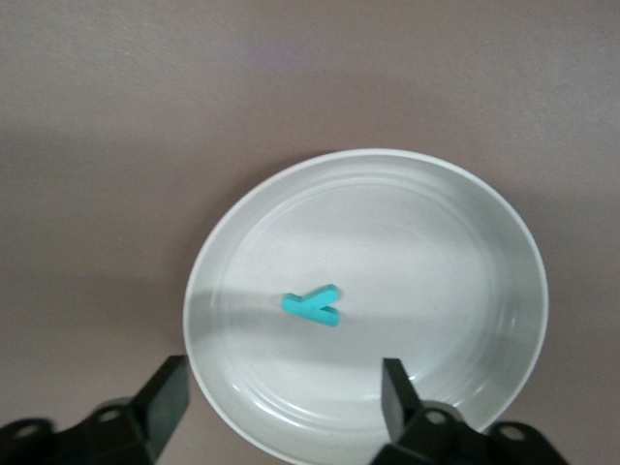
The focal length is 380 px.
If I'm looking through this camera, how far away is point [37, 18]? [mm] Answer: approximately 180 millimetres
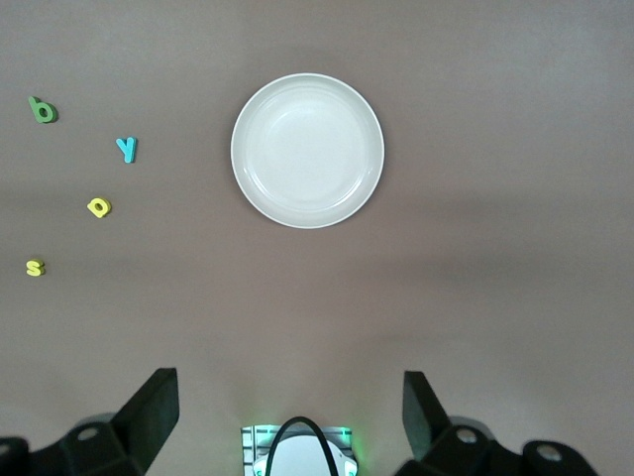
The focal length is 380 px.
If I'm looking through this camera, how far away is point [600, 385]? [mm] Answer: approximately 652 millimetres
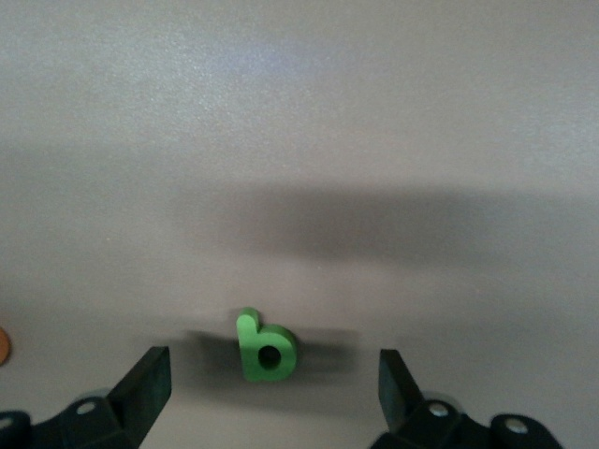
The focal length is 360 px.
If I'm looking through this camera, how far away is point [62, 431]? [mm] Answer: approximately 98 millimetres
